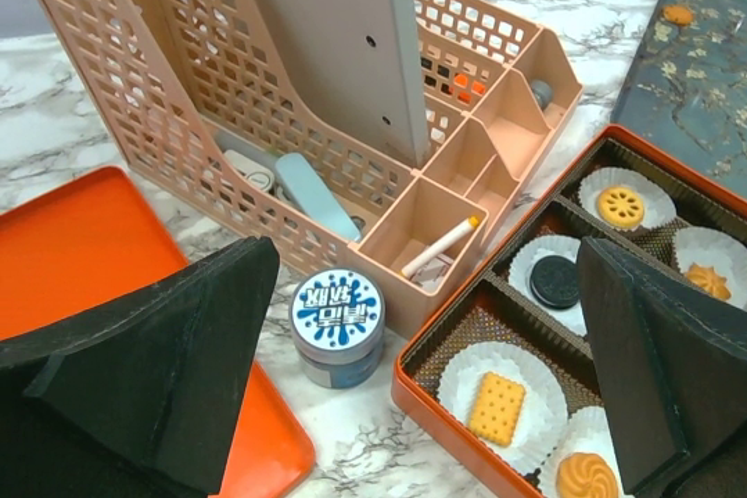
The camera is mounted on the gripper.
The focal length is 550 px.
How long is the round blue-and-white tin located at <337, 311> in reality? (in centimeters) Digits only. 8.6
Would the round blue-and-white tin located at <337, 311> go between two walls 10 centimetres apart? Return a boolean. True
Camera distance of the orange swirl located at <586, 480>? (in centimeters) Digits only. 36.4
